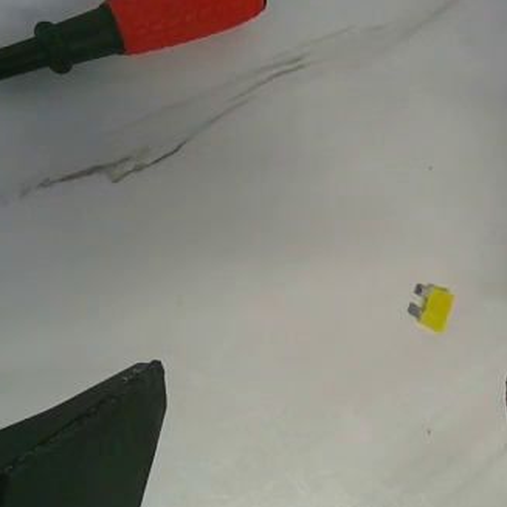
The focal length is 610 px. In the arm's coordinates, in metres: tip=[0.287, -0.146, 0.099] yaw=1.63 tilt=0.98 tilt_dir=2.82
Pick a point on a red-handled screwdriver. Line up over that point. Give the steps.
Red-handled screwdriver: pixel (202, 0)
Spot straight below the gripper: (199, 344)
Error right in the picture: about -0.006 m
Error up in the picture: about 0.120 m
Picture right, in the arm's axes = (cos(yaw), sin(yaw)) = (cos(1.63), sin(1.63)) = (-0.059, 0.998)
Picture up, in the arm's axes = (-sin(yaw), cos(yaw)) = (-0.998, -0.059)
Move = error right * picture right + error up * picture up = -0.006 * (-0.059, 0.998) + 0.120 * (-0.998, -0.059) = (-0.119, -0.013) m
Goal = tip + move = (0.287, -0.146) + (-0.119, -0.013) = (0.168, -0.159) m
Distance to move = sqrt((-0.119)^2 + (-0.013)^2) = 0.120 m
Lined up already (within 0.02 m)? 0.120 >= 0.02, so no
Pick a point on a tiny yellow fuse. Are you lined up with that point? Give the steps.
Tiny yellow fuse: pixel (433, 310)
Spot straight below the gripper: (199, 344)
Error right in the picture: about 0.109 m
Error up in the picture: about 0.012 m
Picture right, in the arm's axes = (cos(yaw), sin(yaw)) = (cos(1.63), sin(1.63)) = (-0.059, 0.998)
Picture up, in the arm's axes = (-sin(yaw), cos(yaw)) = (-0.998, -0.059)
Move = error right * picture right + error up * picture up = 0.109 * (-0.059, 0.998) + 0.012 * (-0.998, -0.059) = (-0.018, 0.108) m
Goal = tip + move = (0.287, -0.146) + (-0.018, 0.108) = (0.269, -0.038) m
Distance to move = sqrt((-0.018)^2 + 0.108^2) = 0.109 m
Lined up (within 0.02 m)? 0.109 >= 0.02, so no
